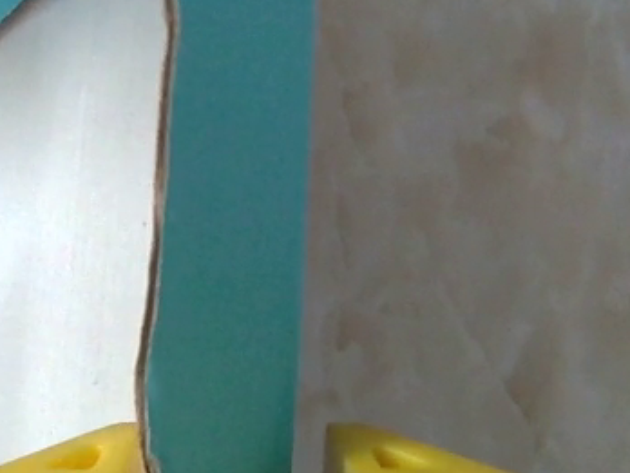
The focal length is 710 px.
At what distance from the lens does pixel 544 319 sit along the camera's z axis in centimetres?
28.9

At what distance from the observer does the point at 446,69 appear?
266 mm

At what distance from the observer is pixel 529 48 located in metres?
0.288

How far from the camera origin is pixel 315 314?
0.236 meters

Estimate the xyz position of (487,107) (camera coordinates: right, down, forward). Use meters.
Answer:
(0.065, -0.049, 0.276)

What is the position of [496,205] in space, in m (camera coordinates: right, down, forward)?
(0.068, -0.012, 0.277)

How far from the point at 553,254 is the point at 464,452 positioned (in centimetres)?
8.4

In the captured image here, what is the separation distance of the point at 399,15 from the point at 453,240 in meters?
0.083

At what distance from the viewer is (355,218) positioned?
245mm

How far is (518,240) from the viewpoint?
0.927 feet

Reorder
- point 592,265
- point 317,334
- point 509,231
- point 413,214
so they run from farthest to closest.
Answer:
1. point 592,265
2. point 509,231
3. point 413,214
4. point 317,334

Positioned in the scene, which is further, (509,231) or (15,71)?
(509,231)

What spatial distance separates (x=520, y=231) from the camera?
283 millimetres

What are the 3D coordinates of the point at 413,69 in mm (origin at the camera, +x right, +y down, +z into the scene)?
(35, -60, 258)

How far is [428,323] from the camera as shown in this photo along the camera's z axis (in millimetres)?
260

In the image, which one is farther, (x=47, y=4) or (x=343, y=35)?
(x=343, y=35)

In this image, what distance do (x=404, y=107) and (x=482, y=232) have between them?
5.6 centimetres

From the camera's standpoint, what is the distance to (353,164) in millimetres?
245

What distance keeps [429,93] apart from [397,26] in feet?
0.088

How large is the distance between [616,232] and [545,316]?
0.053 metres

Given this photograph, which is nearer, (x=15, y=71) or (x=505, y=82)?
(x=15, y=71)

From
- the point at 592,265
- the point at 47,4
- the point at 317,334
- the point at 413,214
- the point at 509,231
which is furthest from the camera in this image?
the point at 592,265
